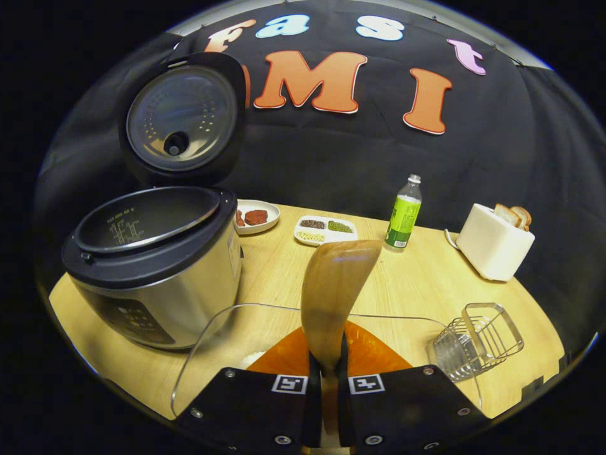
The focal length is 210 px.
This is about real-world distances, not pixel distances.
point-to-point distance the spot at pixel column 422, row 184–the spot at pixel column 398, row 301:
0.507 m.
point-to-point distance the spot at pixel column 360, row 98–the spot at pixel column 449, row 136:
0.340 m.
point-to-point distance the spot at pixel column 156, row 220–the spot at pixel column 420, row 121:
0.755 m.
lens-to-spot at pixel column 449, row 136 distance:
0.488 m.
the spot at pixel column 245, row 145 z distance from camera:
0.654 m.
